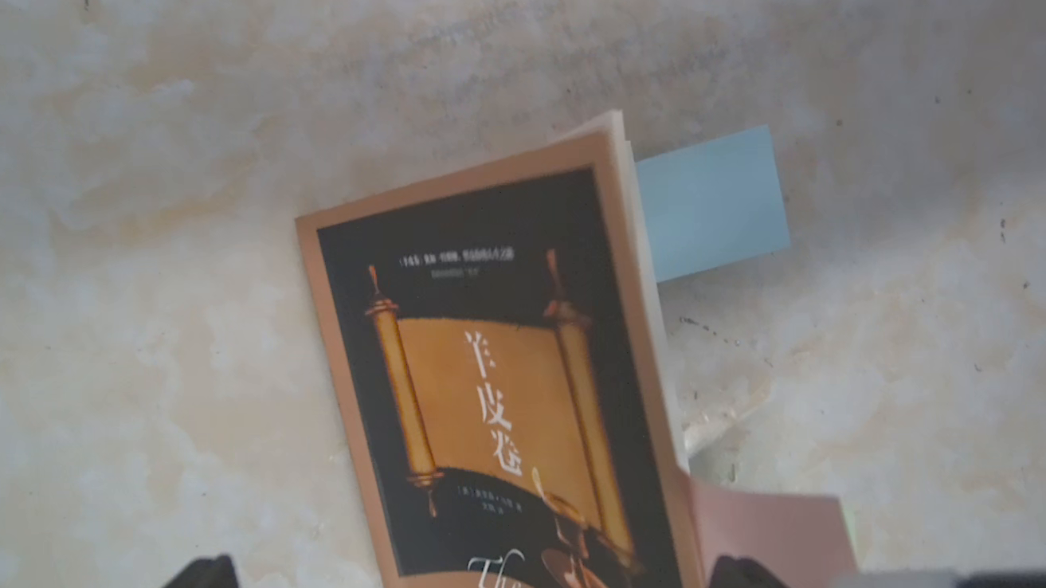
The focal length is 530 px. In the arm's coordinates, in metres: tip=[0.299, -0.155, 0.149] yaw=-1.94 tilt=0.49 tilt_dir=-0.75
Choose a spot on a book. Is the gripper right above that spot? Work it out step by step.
Book: pixel (483, 287)
Going straight down, the gripper lands at: (394, 396)
Error right in the picture ~ 0.024 m
Error up in the picture ~ 0.041 m
Picture right, in the arm's axes = (cos(yaw), sin(yaw)) = (cos(-1.94), sin(-1.94)) = (-0.361, -0.933)
Picture up, in the arm's axes = (-sin(yaw), cos(yaw)) = (0.933, -0.361)
Move = error right * picture right + error up * picture up = 0.024 * (-0.361, -0.933) + 0.041 * (0.933, -0.361) = (0.030, -0.037) m
New position = tip + move = (0.299, -0.155) + (0.030, -0.037) = (0.329, -0.192) m
Distance to move = sqrt(0.030**2 + (-0.037)**2) = 0.048 m
Lined up (within 0.02 m)? 0.048 >= 0.02, so no
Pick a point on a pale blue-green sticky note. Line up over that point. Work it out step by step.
Pale blue-green sticky note: pixel (712, 197)
Going straight down, the gripper lands at: (394, 396)
Error right in the picture ~ 0.149 m
Error up in the picture ~ 0.075 m
Picture right, in the arm's axes = (cos(yaw), sin(yaw)) = (cos(-1.94), sin(-1.94)) = (-0.361, -0.933)
Picture up, in the arm's axes = (-sin(yaw), cos(yaw)) = (0.933, -0.361)
Move = error right * picture right + error up * picture up = 0.149 * (-0.361, -0.933) + 0.075 * (0.933, -0.361) = (0.016, -0.166) m
New position = tip + move = (0.299, -0.155) + (0.016, -0.166) = (0.315, -0.321) m
Distance to move = sqrt(0.016**2 + (-0.166)**2) = 0.167 m
Lined up already (within 0.02 m)? 0.167 >= 0.02, so no
